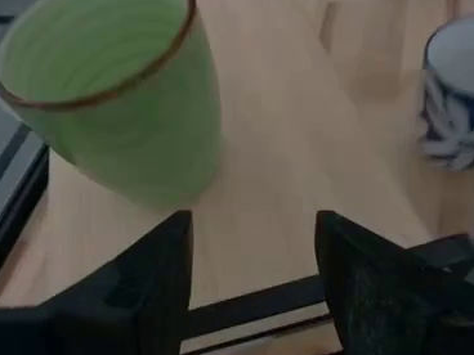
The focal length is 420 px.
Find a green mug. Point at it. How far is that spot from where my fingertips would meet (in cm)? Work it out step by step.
Where the fingertips would meet: at (261, 233), depth ≈ 11.0 cm
Green mug: at (101, 75), depth ≈ 20.6 cm
Ahead = object depth − fingertip depth = 20.6 − 11.0 = 9.6 cm
Right of the fingertips ≈ -7.1 cm
Down from the fingertips ≈ -6.1 cm
Straight-line distance = √(ahead² + right² + down²) = √(9.6² + (-7.1)² + (-6.1)²) = 13.4 cm
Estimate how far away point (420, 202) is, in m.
0.35
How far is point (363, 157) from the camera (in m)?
0.22
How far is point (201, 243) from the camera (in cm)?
20.5
